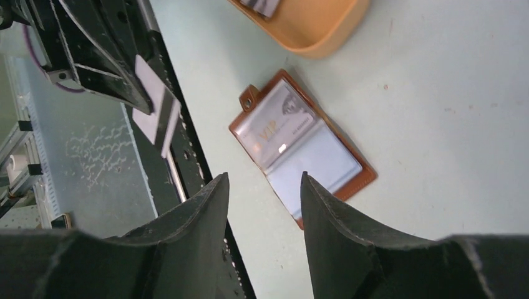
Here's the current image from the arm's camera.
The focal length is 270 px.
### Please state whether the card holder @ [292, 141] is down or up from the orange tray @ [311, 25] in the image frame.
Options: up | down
down

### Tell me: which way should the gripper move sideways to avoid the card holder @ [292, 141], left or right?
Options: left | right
left

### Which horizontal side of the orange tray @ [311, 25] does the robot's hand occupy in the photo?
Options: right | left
left

